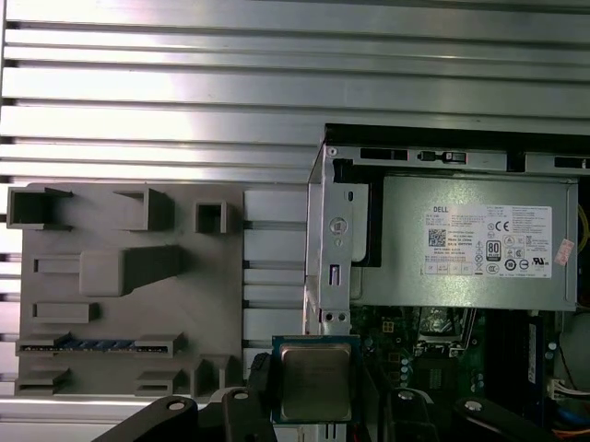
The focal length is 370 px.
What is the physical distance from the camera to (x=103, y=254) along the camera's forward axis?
8.73 inches

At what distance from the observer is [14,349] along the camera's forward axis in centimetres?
36.1

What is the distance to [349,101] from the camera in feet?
1.236

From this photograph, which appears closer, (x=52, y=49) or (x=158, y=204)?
(x=158, y=204)

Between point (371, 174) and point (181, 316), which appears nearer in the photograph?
point (371, 174)

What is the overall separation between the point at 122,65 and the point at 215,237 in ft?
0.667

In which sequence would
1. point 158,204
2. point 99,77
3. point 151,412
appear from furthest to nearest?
1. point 99,77
2. point 158,204
3. point 151,412

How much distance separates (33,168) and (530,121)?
1.699 ft

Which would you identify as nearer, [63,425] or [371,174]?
[371,174]

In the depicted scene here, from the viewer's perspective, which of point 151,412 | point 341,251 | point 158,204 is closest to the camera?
point 151,412

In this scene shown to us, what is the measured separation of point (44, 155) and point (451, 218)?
1.271 ft

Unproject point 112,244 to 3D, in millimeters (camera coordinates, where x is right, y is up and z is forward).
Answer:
(-181, -19, 360)

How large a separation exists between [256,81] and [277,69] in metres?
0.025

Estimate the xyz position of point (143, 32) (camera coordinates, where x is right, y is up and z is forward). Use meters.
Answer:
(-0.158, 0.201, 0.375)

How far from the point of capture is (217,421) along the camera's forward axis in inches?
4.04

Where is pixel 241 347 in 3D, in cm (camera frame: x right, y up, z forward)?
(-5.4, -12.1, 36.0)

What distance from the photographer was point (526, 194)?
0.215 m

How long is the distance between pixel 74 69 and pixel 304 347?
38.5 centimetres

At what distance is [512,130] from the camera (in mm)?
379

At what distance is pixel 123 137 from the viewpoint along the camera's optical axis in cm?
37.1

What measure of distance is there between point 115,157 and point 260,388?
32.8cm

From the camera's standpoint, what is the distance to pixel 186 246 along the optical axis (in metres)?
0.362

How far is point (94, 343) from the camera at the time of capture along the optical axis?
34.7 cm
